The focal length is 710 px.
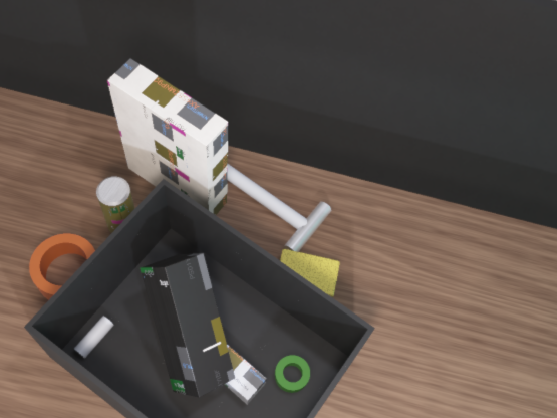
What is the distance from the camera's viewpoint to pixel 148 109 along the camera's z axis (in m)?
1.063

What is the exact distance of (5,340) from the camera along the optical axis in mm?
1165

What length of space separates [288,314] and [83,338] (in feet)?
1.107

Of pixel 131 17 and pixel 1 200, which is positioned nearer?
pixel 1 200

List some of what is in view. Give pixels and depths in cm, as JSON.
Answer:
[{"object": "hammer", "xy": [282, 209], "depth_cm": 127.5}, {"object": "box", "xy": [171, 136], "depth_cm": 108.8}]

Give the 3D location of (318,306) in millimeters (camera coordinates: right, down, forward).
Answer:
(62, 151, 1099)

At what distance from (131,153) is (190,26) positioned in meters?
0.320

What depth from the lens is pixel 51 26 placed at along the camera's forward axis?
1.525 metres

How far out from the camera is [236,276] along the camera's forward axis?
1.237 meters

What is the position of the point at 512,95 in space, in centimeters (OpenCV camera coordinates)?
(44.7, -21.6, 135.3)

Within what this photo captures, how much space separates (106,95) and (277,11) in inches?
23.06

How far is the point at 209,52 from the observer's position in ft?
4.820

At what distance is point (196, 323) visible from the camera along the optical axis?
1067 millimetres

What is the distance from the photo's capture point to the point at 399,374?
1.185 metres

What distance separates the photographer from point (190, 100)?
42.06 inches

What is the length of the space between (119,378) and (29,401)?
0.141m

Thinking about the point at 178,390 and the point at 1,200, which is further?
the point at 1,200

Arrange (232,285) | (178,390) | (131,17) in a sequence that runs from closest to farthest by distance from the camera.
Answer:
(178,390) < (232,285) < (131,17)
